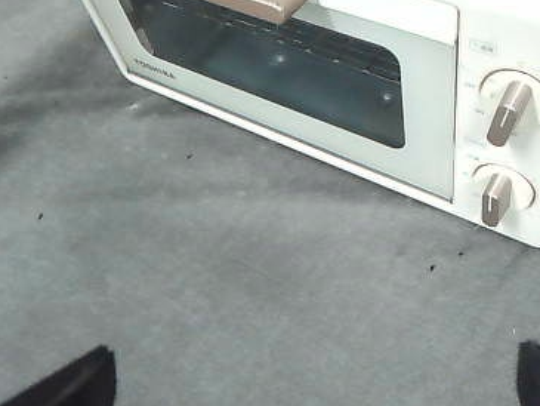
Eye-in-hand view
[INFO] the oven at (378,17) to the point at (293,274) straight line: 7.8 in
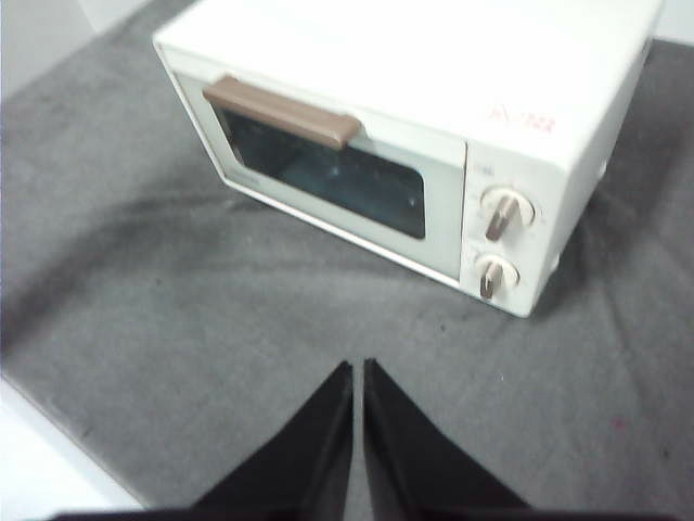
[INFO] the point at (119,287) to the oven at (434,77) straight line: 15.6 in
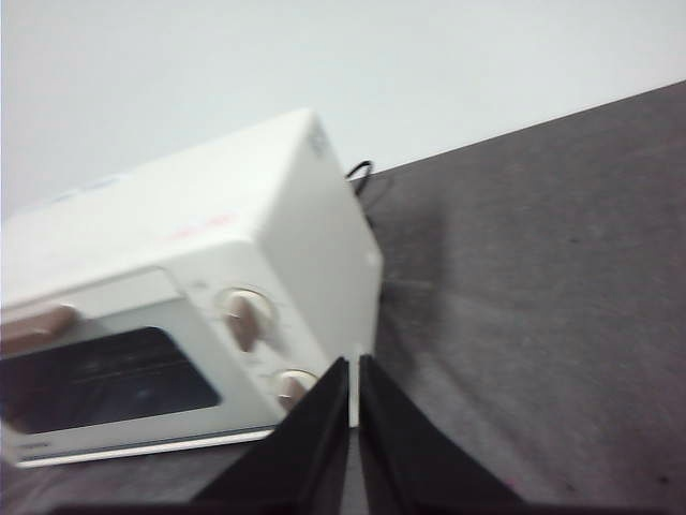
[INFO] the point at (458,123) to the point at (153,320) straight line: 21.3 in
